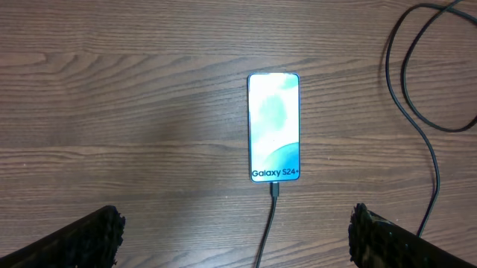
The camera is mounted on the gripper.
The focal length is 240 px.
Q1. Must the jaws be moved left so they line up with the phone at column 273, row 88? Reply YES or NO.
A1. NO

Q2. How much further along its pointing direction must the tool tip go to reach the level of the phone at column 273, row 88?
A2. 10.6 in

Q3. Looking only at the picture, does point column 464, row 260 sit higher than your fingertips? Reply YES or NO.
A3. NO

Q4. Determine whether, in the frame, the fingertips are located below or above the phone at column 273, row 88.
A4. below

